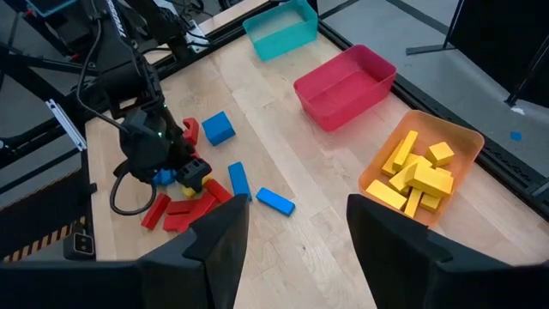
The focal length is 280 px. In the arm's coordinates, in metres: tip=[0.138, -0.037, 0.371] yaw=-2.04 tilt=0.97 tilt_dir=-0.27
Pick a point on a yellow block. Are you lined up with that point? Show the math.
Yellow block: pixel (380, 190)
Going straight down, the gripper lands at: (351, 301)
Gap right in the picture: about 0.072 m
Gap up in the picture: about 0.160 m
Picture right, in the arm's axes = (cos(yaw), sin(yaw)) = (cos(-2.04), sin(-2.04)) = (-0.452, -0.892)
Picture up, in the arm's axes = (-sin(yaw), cos(yaw)) = (0.892, -0.452)
Move = gap right * picture right + gap up * picture up = 0.072 * (-0.452, -0.892) + 0.160 * (0.892, -0.452) = (0.110, -0.137) m
Target = tip + move = (0.138, -0.037) + (0.110, -0.137) = (0.248, -0.174) m
Length of the move = sqrt(0.110^2 + (-0.137)^2) = 0.176 m
Lined up (within 0.02 m)? 0.176 >= 0.02, so no
